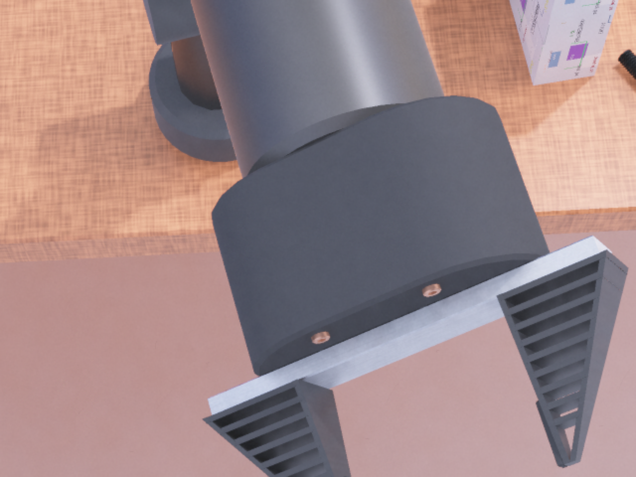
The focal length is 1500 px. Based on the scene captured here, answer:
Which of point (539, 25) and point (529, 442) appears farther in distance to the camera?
point (529, 442)

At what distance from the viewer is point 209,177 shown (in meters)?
0.858

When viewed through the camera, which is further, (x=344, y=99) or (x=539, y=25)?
(x=539, y=25)

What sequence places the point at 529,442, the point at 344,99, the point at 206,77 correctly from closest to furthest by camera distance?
the point at 344,99 < the point at 206,77 < the point at 529,442

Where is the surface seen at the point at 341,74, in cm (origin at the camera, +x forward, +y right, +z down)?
(41.7, 0.6, -4.6)

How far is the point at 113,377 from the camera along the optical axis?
4.752ft

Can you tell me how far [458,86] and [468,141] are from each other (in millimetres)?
479

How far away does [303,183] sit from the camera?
0.415 m

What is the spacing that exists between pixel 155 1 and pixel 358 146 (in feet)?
1.108

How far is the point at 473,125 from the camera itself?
412mm

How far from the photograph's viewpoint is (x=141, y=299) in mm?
1481

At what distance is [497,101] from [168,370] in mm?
659

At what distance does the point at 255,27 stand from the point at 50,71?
0.480 m

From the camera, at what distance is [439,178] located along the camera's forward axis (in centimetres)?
40.1

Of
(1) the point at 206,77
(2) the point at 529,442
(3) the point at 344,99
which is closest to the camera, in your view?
(3) the point at 344,99

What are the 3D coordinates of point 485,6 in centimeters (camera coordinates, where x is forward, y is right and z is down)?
(90.4, 10.1, -13.9)

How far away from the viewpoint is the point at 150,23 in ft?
2.489

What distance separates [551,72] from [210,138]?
20.2cm

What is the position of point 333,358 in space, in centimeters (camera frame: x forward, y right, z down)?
(42.0, 0.4, 3.3)

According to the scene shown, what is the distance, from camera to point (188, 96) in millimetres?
836

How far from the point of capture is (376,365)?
1.413ft

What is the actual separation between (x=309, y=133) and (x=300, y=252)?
0.109 feet
